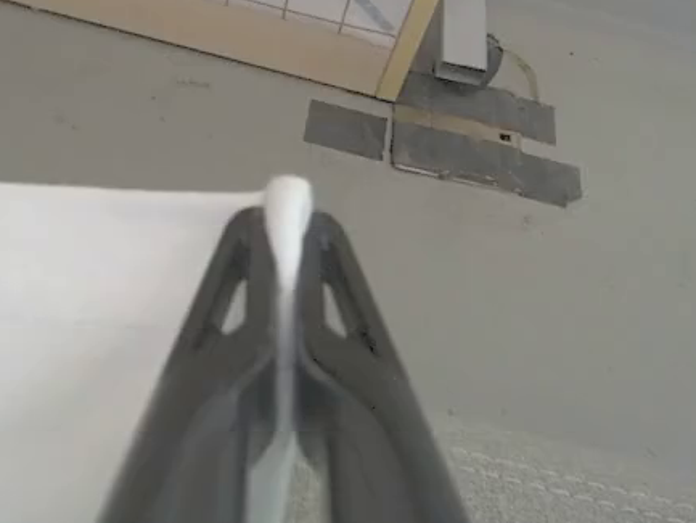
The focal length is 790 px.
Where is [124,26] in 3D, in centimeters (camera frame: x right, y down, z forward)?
(-20.3, -21.4, 69.0)

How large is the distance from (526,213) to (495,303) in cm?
9.6

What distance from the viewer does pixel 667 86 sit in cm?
82.9

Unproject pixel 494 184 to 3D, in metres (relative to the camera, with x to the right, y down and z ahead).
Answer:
(0.128, -0.069, 0.716)

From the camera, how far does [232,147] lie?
0.674m

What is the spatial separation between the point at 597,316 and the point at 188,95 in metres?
0.390

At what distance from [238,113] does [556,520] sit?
0.536m

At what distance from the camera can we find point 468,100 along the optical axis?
29.68 inches

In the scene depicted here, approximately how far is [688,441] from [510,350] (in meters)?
0.143

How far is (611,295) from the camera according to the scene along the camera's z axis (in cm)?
69.1

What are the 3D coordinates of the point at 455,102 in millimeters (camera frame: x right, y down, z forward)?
(101, -149, 747)

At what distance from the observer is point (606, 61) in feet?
2.710

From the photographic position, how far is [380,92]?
72.1 cm

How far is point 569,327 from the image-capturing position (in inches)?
26.21

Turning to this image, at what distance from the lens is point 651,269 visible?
713 mm

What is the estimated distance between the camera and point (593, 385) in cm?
64.6

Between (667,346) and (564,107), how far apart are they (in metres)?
0.244
